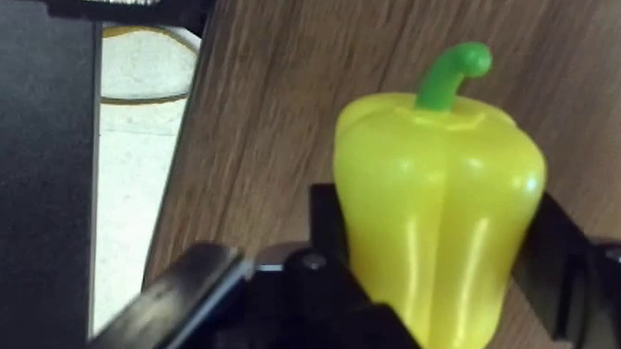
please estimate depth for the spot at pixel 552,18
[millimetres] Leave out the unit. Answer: 221
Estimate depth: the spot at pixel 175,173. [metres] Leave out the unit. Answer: 0.23
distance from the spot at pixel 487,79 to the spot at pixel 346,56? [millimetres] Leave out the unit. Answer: 50
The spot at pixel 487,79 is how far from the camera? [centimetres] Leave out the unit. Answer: 23
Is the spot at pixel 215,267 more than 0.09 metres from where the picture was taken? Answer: Yes.
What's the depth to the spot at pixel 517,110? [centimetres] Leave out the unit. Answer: 23
